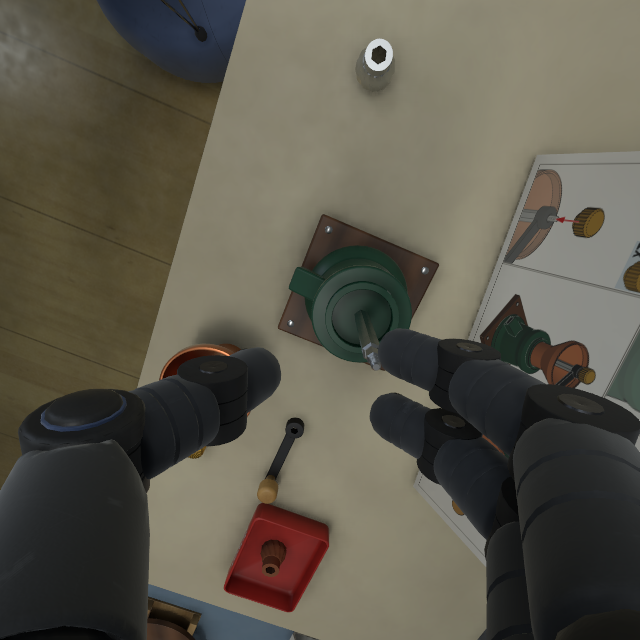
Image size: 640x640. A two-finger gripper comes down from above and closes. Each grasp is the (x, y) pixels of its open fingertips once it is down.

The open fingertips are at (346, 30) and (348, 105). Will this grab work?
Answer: No

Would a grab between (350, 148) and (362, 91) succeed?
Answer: No

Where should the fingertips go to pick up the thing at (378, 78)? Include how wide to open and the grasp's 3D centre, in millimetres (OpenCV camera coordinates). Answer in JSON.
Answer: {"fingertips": [[334, 74], [417, 61]], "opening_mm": 79, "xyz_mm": [53, -241, 329]}

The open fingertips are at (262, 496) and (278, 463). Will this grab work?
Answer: Yes

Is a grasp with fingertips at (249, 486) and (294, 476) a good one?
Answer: Yes

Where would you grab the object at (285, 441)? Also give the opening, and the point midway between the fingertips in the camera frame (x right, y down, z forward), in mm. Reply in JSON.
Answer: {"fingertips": [[250, 471], [289, 488]], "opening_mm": 58, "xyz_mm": [-68, 216, 467]}

